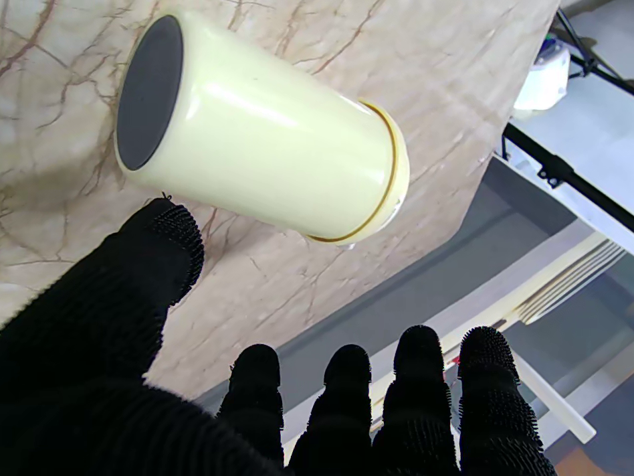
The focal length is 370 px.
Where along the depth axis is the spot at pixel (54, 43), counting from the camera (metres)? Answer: About 0.148 m.
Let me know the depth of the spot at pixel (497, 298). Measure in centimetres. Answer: Roughly 51.7 cm.
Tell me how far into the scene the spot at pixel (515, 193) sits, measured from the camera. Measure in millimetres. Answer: That's 617 mm.
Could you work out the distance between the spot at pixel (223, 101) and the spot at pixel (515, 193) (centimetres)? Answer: ~61.2 cm
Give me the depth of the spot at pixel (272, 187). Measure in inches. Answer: I'd say 6.5 in.
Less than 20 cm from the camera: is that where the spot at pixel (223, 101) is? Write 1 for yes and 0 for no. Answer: 1
